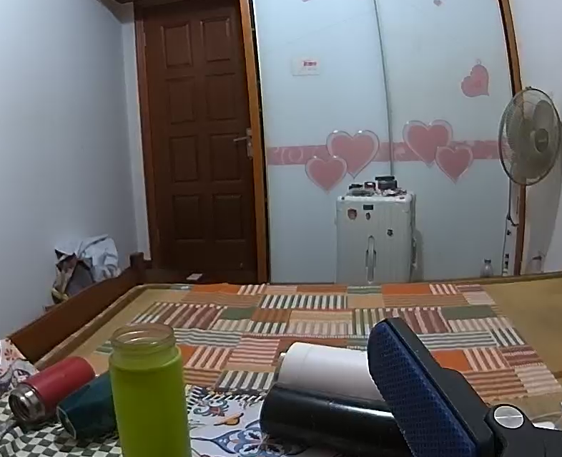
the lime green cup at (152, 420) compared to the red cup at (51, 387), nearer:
The lime green cup
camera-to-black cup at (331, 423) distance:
433 millimetres
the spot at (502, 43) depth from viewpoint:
2163 millimetres
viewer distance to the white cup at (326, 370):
501 millimetres
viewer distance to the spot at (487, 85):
2221 millimetres
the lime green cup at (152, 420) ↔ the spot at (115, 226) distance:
2694 millimetres
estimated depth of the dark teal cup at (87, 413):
438 millimetres
